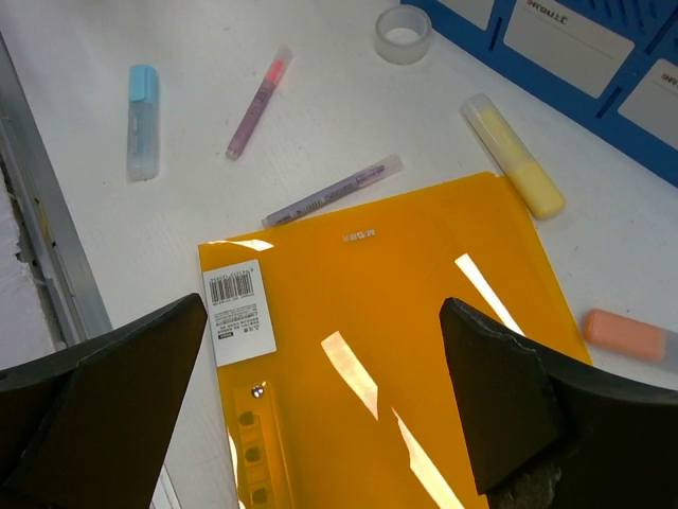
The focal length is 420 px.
Give the 3D distance separating the thin orange plastic folder @ (403, 319) and the point at (449, 170). Reply in plain English.
About 12.8 cm, straight-line.
Identify the one closer to the camera: the point at (657, 298) or the point at (160, 332). Reply in plain English.
The point at (160, 332) is nearer.
At what distance from the camera does the thin orange plastic folder @ (403, 319) appear? Reply in plain English.
29.1 cm from the camera.
Would you say the point at (501, 35) lies more than 70 cm from where the camera is? (Y/N)
N
